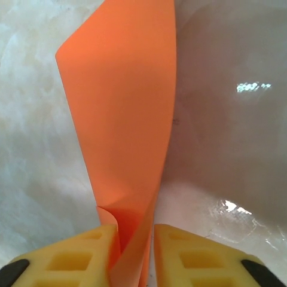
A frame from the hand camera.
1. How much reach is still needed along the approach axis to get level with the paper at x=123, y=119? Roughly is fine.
About 5 cm, forward only.
